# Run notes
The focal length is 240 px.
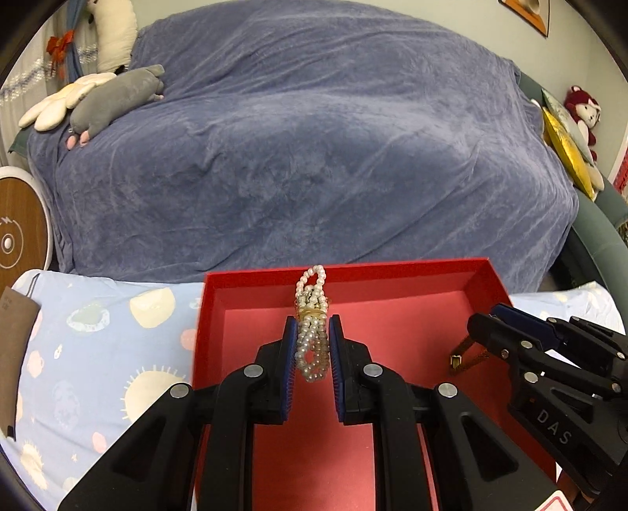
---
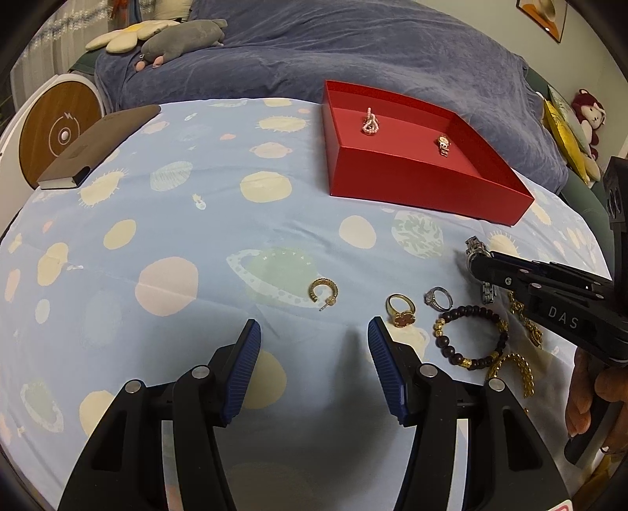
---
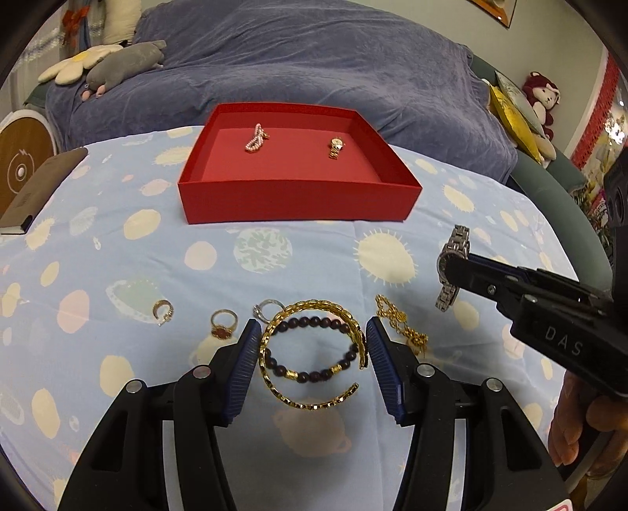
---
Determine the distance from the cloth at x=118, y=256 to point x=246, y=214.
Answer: 136 mm
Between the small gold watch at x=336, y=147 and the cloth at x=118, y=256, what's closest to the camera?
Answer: The cloth
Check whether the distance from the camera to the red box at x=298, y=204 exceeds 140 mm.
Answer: Yes
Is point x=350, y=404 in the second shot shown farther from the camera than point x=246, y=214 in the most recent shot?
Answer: No
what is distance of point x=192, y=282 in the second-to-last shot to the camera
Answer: 142 mm
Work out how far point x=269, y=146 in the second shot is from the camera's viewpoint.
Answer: 240 mm
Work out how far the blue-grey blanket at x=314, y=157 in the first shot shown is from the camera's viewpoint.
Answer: 515 mm
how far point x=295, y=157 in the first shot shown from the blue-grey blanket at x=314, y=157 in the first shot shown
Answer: 43 mm
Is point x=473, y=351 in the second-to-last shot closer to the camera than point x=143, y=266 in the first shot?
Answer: Yes
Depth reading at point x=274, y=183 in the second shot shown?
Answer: 203 mm
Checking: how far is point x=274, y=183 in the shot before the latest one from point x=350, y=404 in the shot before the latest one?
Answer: 179 mm
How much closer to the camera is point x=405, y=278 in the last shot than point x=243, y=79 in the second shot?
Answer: 386 mm
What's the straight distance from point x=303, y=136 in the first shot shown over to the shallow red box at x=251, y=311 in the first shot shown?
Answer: 444 mm
